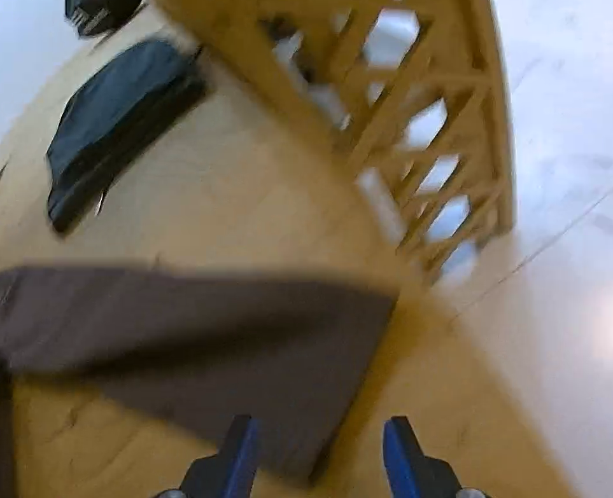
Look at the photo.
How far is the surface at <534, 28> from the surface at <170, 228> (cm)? Taking depth into account, the surface at <534, 28> and the surface at <170, 228> are 127.3 cm apart.
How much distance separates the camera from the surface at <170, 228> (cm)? From the viewpoint of this photo, the surface at <170, 228> is 31.2 cm away.
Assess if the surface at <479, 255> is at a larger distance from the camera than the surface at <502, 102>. yes
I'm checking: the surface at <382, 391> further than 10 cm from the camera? yes
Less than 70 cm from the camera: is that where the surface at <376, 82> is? yes
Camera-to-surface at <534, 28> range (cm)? The surface at <534, 28> appears at a camera distance of 96.2 cm.
